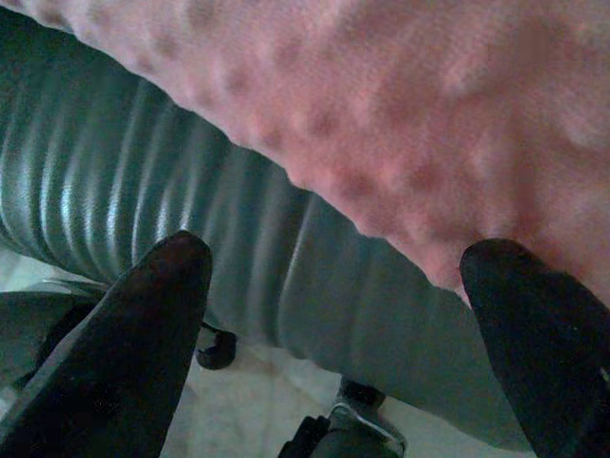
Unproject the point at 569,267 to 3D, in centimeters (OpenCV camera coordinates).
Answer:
(6.7, 1.1, 9.6)

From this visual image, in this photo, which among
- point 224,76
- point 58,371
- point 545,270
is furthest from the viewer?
point 224,76

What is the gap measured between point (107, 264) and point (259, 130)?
133mm

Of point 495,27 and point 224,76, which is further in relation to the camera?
point 224,76

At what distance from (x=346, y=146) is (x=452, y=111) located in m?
0.027

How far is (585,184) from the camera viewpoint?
0.084m

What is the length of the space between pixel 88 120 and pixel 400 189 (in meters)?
0.167

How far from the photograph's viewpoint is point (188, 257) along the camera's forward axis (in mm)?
86

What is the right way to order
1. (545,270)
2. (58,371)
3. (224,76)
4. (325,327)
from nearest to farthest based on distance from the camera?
(58,371), (545,270), (224,76), (325,327)

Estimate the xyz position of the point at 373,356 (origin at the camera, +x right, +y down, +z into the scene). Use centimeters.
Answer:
(3.0, 5.8, 16.6)

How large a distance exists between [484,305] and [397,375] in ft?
0.302

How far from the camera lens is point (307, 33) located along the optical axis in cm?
8.1

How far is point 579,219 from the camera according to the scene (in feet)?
0.293

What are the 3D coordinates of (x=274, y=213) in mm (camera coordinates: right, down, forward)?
(-13, -5, 161)

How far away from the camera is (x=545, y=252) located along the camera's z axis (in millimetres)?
96

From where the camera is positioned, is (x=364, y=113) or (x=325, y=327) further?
(x=325, y=327)

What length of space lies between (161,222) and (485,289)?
5.56 inches

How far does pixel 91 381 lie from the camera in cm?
5.5

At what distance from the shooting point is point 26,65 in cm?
20.3

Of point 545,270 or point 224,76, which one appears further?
point 224,76

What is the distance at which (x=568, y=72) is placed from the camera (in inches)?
2.72

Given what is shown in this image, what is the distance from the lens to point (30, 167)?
19.9cm

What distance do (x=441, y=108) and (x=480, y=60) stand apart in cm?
1.2
